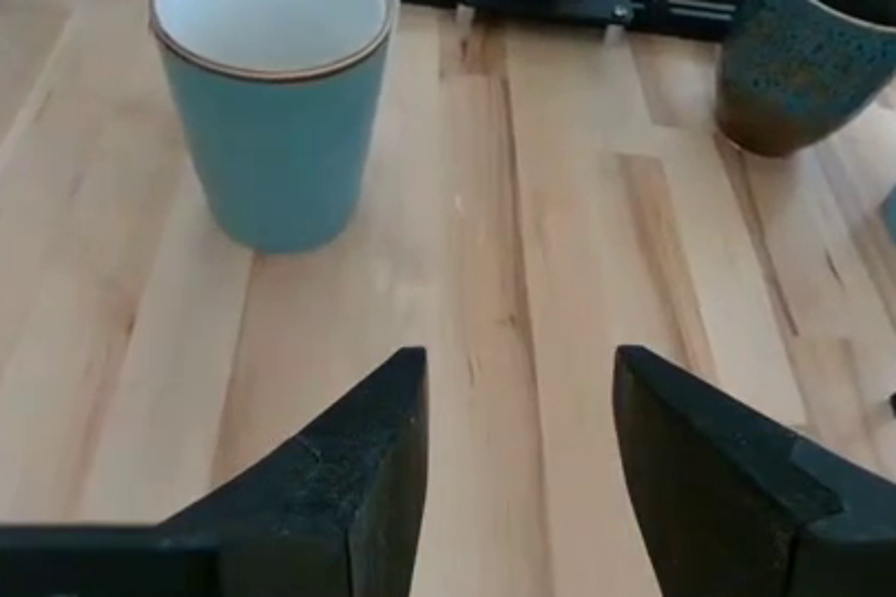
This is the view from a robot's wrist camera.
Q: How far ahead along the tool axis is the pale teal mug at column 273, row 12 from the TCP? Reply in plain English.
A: The axial distance from the jaws to the pale teal mug at column 273, row 12 is 206 millimetres.
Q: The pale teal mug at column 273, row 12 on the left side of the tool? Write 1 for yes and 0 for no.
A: 1
